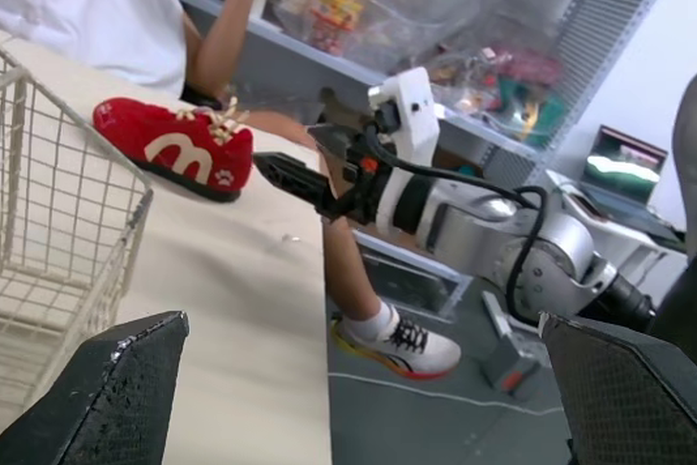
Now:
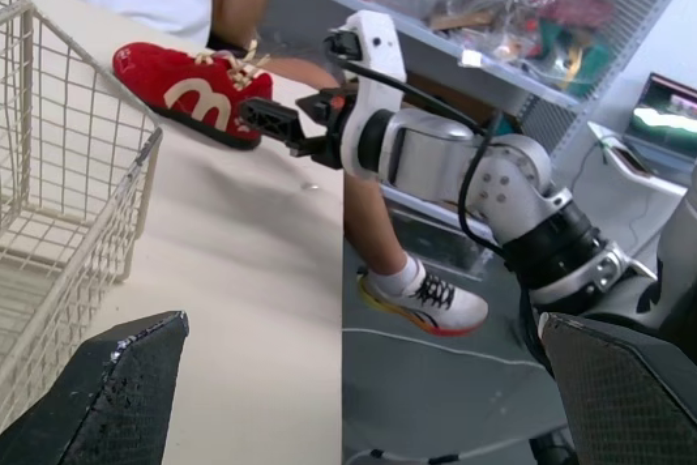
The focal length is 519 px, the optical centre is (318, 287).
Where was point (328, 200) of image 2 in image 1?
[308, 251]
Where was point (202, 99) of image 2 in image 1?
[183, 154]
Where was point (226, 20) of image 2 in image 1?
[200, 72]
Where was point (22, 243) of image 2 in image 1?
[5, 304]
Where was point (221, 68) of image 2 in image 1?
[202, 124]
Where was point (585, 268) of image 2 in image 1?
hidden
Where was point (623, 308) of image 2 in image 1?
hidden
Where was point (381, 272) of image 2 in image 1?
[356, 317]
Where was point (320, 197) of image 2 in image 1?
[301, 249]
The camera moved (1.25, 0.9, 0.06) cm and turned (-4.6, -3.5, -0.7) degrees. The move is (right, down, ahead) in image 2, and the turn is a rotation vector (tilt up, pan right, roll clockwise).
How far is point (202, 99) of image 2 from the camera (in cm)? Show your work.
Same point in image 1: (183, 154)
Lens distortion: small
With the camera's turn undone = (183, 154) rotated by (4.6, 3.5, 0.7) degrees = (215, 109)
Parallax in x = 215 − 202 = 13 px
Pixels from centre = 215 − 318 = -103 px
Depth = (focal length × move right − pixels from centre × move ahead) ÷ parallax = (519 × 1.25 − (-103) × 0.06) ÷ 13 = (648.75 − (-6.18)) ÷ 13 = 654.93 ÷ 13 = 50.4 cm
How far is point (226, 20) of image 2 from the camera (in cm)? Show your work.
Same point in image 1: (200, 72)
Lens distortion: small
With the camera's turn undone = (200, 72) rotated by (4.6, 3.5, 0.7) degrees = (232, 23)
Parallax in x = 232 − 226 = 6 px, too small to triangulate
Depth by eye ≈ 110.4 cm
